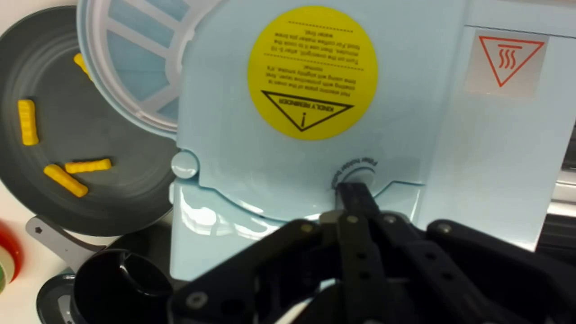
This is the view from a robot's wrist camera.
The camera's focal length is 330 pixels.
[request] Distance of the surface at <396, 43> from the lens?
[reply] 160 mm.
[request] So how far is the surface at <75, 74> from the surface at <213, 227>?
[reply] 311 mm.
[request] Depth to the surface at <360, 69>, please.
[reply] 163 mm.
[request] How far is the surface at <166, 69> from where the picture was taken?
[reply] 217 mm.
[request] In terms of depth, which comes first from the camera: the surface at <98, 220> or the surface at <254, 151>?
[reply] The surface at <254, 151>.
